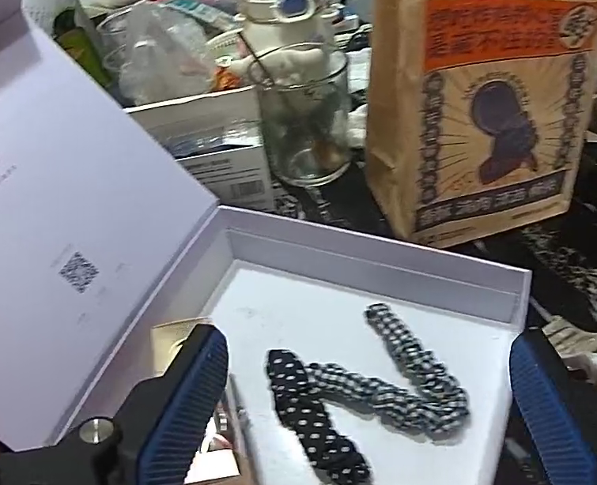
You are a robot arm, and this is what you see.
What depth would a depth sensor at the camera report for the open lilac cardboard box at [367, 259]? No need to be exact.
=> roughly 0.32 meters
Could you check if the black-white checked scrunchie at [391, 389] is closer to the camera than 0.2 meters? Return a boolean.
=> false
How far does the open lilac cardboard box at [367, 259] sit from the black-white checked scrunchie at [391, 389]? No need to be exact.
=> roughly 0.09 meters
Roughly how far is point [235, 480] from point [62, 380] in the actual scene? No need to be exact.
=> roughly 0.11 meters
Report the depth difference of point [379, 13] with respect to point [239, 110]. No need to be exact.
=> roughly -0.10 meters
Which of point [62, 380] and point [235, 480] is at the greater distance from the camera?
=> point [62, 380]
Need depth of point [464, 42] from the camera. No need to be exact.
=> roughly 0.25 meters
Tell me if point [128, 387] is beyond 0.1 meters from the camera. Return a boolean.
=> true
